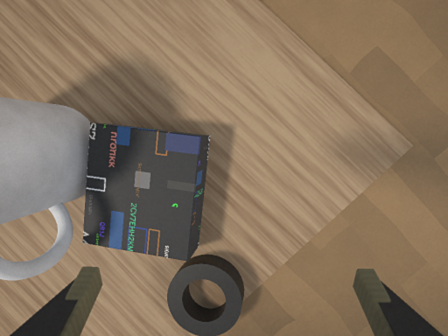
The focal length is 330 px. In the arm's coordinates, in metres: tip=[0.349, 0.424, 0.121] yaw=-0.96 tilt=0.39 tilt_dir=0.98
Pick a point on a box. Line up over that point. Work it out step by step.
Box: at (145, 190)
Going straight down, the gripper lands at: (255, 194)
Error right in the image ≈ -0.071 m
Error up in the image ≈ 0.006 m
Image right, in the arm's axes = (cos(yaw), sin(yaw)) = (cos(-0.96), sin(-0.96)) = (0.574, -0.819)
Image up, in the arm's axes = (-sin(yaw), cos(yaw)) = (0.819, 0.574)
Move = error right × image right + error up × image up = -0.071 × (0.574, -0.819) + 0.006 × (0.819, 0.574) = (-0.036, 0.062) m
New position = tip + move = (0.349, 0.424) + (-0.036, 0.062) = (0.313, 0.486) m
Distance to move = √((-0.036)² + 0.062²) = 0.072 m
Lined up to begin with (within 0.02 m)? 0.072 ≥ 0.02, so no
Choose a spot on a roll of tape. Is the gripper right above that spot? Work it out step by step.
Roll of tape: at (199, 314)
Going straight down, the gripper lands at: (255, 194)
Error right in the image ≈ -0.040 m
Error up in the image ≈ -0.090 m
Image right, in the arm's axes = (cos(yaw), sin(yaw)) = (cos(-0.96), sin(-0.96)) = (0.574, -0.819)
Image up, in the arm's axes = (-sin(yaw), cos(yaw)) = (0.819, 0.574)
Move = error right × image right + error up × image up = -0.040 × (0.574, -0.819) + (-0.090) × (0.819, 0.574) = (-0.097, -0.019) m
New position = tip + move = (0.349, 0.424) + (-0.097, -0.019) = (0.252, 0.405) m
Distance to move = √((-0.097)² + (-0.019)²) = 0.099 m
Lined up (within 0.02 m)? 0.099 ≥ 0.02, so no
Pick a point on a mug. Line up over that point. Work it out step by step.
Mug: at (40, 172)
Going straight down, the gripper lands at: (255, 194)
Error right in the image ≈ -0.120 m
Error up in the image ≈ 0.020 m
Image right, in the arm's axes = (cos(yaw), sin(yaw)) = (cos(-0.96), sin(-0.96)) = (0.574, -0.819)
Image up, in the arm's axes = (-sin(yaw), cos(yaw)) = (0.819, 0.574)
Move = error right × image right + error up × image up = -0.120 × (0.574, -0.819) + 0.020 × (0.819, 0.574) = (-0.052, 0.110) m
New position = tip + move = (0.349, 0.424) + (-0.052, 0.110) = (0.297, 0.534) m
Distance to move = √((-0.052)² + 0.110²) = 0.122 m
Lined up to begin with (within 0.02 m)? 0.122 ≥ 0.02, so no
